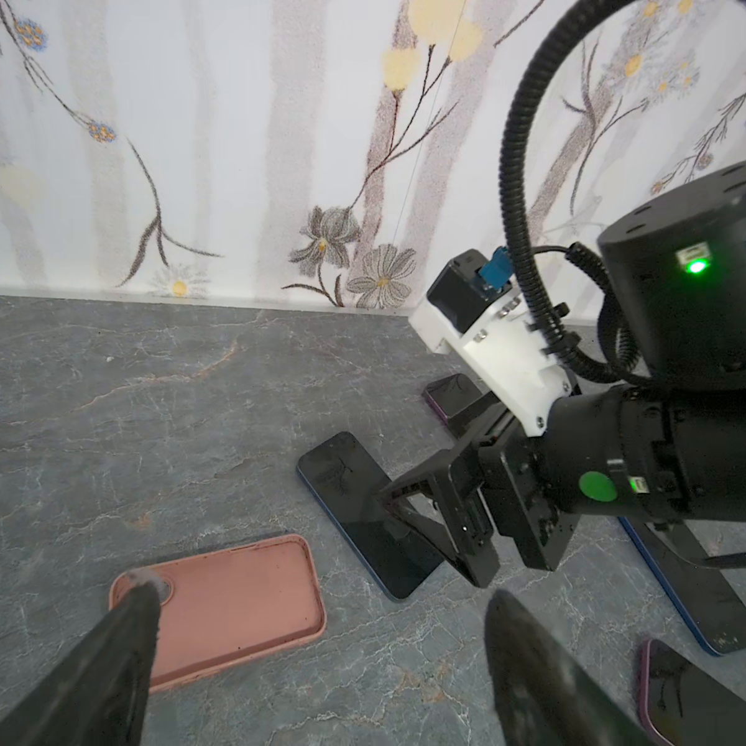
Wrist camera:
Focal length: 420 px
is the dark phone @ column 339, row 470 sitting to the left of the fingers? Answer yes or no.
No
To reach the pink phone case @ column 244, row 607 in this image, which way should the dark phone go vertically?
Down
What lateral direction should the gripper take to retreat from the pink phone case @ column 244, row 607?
Right
